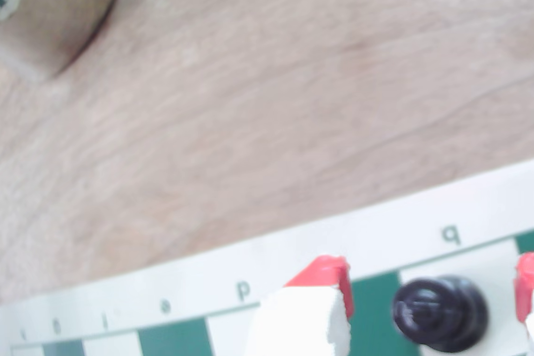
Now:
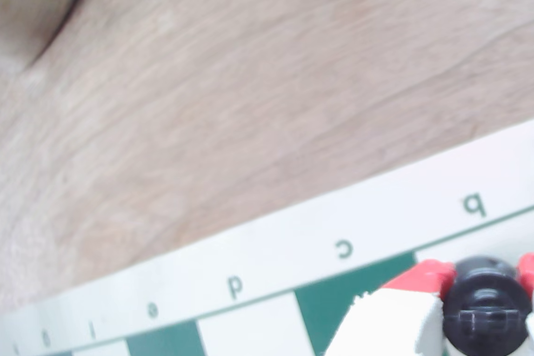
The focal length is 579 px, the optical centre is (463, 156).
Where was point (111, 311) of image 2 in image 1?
[125, 306]
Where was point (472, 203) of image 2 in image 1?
[449, 233]
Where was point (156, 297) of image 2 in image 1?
[169, 295]
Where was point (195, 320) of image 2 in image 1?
[204, 318]
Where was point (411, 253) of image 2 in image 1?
[397, 271]
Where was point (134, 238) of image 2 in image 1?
[152, 244]
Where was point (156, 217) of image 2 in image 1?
[175, 227]
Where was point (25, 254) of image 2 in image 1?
[40, 250]
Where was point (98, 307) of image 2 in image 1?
[112, 302]
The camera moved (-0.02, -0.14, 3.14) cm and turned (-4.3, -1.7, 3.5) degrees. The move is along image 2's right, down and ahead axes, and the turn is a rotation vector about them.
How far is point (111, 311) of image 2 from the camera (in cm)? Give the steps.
Same point in image 1: (125, 306)
Lens distortion: too large to triangulate
Depth ≈ 16.0 cm
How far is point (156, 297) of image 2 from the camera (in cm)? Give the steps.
Same point in image 1: (169, 295)
Lens distortion: too large to triangulate
Depth ≈ 15.8 cm
